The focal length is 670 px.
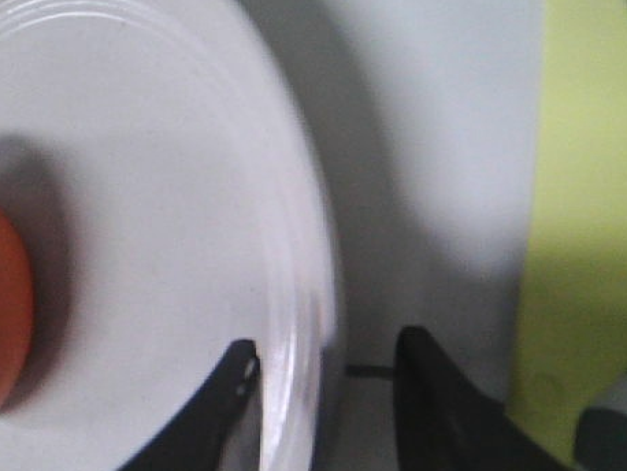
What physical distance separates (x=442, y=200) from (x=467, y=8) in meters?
0.038

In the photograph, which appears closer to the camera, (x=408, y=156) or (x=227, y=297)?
(x=408, y=156)

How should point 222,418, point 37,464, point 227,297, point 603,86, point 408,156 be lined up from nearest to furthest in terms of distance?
point 222,418 < point 603,86 < point 408,156 < point 227,297 < point 37,464

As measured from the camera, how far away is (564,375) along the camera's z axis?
0.387 ft

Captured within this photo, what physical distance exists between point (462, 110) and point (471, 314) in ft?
0.130

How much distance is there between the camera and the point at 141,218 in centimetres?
17.0

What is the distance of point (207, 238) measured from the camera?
0.526 ft

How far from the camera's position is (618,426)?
0.376ft

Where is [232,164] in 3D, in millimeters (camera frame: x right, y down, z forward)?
(-19, -17, 158)

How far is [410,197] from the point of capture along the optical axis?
0.136 meters

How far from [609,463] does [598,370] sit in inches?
0.60

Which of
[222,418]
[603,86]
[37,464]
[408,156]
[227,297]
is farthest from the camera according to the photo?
[37,464]

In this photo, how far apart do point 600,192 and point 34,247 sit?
5.74 inches

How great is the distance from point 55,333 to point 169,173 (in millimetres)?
55

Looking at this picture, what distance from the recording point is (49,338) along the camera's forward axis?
0.184m

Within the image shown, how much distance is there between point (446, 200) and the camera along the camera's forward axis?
0.132 m

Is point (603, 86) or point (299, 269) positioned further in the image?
point (299, 269)

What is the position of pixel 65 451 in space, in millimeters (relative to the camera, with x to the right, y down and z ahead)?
(-64, 55, 180)

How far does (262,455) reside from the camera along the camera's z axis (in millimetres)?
138

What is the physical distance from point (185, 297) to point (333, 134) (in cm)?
5.4

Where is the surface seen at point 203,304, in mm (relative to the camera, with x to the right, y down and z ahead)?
(-26, 16, 160)

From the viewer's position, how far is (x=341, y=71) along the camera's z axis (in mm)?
145

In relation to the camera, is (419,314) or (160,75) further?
(160,75)
